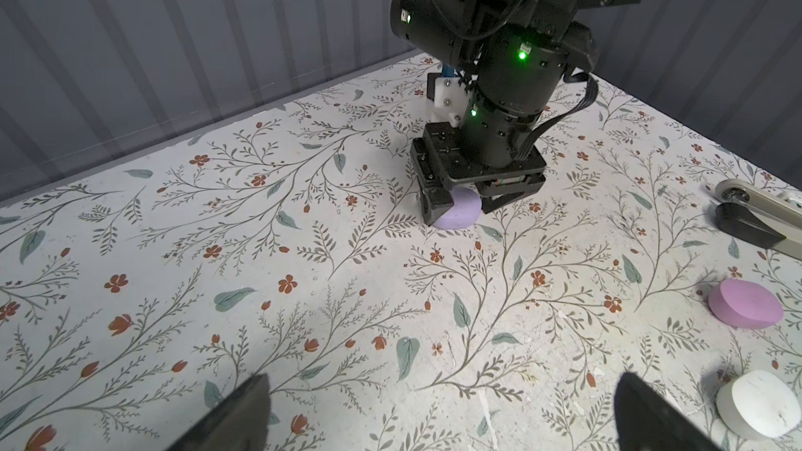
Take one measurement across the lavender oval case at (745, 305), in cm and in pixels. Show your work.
Real size ~ 4.6 cm
Endpoints: (741, 327), (750, 281)
Size in the image = sqrt((750 - 741)**2 + (327 - 281)**2) = 47 px
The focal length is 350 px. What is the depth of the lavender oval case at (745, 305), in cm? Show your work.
Depth = focal length * real size / size in the image = 350 * 4.6 / 47 = 34.3 cm
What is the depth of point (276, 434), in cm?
24.9
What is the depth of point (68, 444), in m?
0.233
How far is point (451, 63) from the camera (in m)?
0.249
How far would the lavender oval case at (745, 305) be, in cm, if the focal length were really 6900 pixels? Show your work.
Depth = focal length * real size / size in the image = 6900 * 4.6 / 47 = 675.3 cm
